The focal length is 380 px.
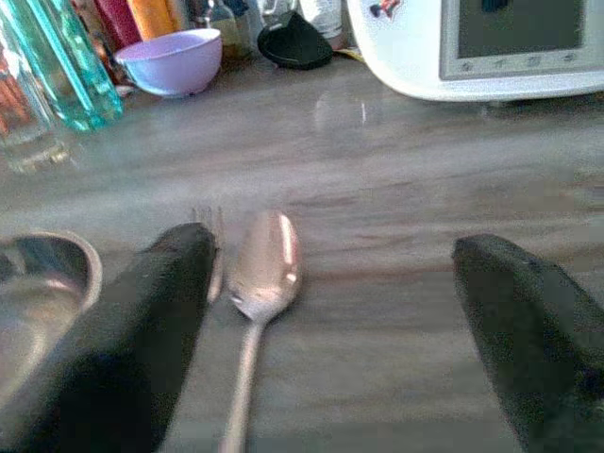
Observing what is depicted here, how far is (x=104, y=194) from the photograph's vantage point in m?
0.311

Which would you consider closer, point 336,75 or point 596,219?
point 596,219

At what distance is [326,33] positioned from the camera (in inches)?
20.35

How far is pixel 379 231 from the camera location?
221 millimetres

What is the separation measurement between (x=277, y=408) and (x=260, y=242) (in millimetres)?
93

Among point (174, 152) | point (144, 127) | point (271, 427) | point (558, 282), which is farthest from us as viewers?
point (144, 127)

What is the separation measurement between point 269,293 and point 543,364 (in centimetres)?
13.3

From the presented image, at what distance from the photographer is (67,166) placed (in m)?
0.371

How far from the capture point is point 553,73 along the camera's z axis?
28.2 cm

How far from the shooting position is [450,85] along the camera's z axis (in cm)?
30.3

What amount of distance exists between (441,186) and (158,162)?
0.244 meters

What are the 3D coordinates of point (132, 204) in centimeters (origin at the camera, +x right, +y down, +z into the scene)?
(-13.0, -1.2, 29.1)

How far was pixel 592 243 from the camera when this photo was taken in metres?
0.189

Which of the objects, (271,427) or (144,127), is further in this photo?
(144,127)

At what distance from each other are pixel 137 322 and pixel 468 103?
0.344 m

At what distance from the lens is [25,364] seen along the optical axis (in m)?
0.171

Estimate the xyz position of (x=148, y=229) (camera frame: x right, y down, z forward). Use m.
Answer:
(-0.105, 0.007, 0.258)

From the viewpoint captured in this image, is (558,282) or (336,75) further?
(336,75)

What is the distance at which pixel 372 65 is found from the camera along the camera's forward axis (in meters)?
0.320

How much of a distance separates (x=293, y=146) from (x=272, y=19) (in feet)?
0.900

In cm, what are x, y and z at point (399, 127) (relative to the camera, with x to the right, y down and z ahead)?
(8.2, -7.8, 32.2)

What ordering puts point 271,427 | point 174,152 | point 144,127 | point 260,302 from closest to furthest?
point 271,427 → point 260,302 → point 174,152 → point 144,127

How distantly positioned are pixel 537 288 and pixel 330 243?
0.151 metres
